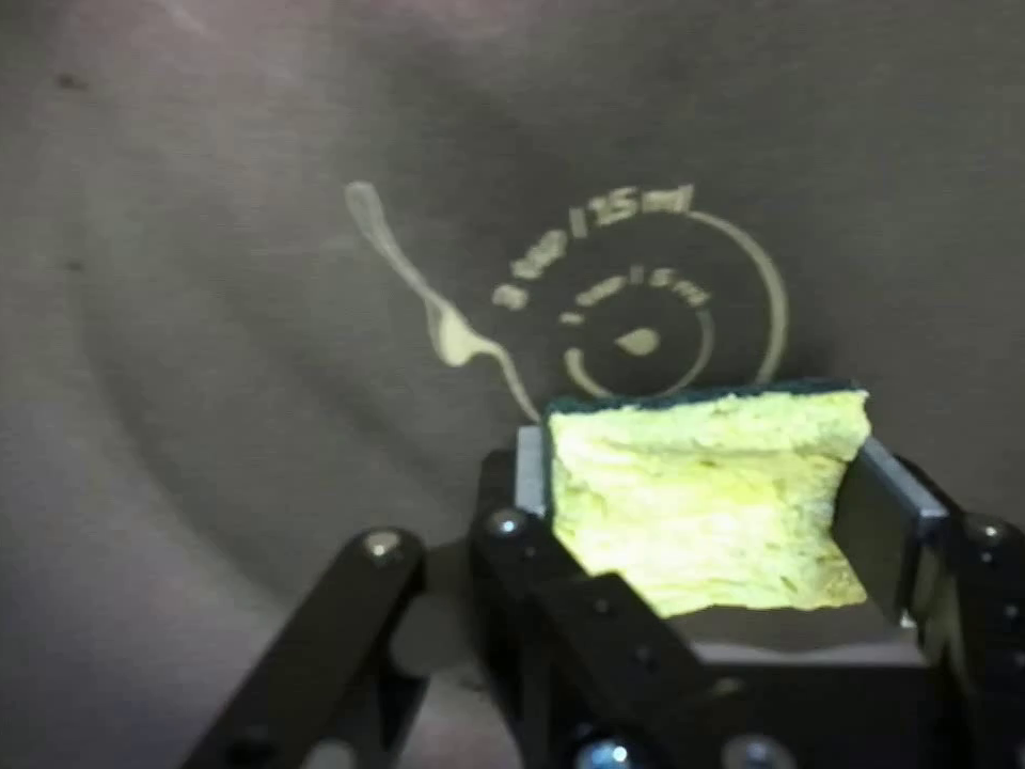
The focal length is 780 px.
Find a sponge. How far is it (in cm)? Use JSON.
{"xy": [711, 503], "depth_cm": 15.6}
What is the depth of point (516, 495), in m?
0.14
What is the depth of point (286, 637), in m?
0.10
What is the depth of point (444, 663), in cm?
11.6
